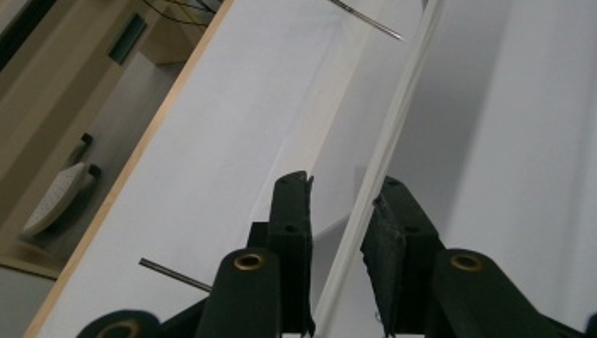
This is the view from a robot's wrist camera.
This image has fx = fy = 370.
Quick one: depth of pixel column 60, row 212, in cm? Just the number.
167.4

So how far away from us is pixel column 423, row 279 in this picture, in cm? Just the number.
7.8

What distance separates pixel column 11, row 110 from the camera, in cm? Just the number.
117.7

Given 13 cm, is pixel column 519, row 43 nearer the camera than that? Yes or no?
No.

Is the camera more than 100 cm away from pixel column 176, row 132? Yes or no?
No.

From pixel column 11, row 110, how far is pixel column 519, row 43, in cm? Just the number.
140.9

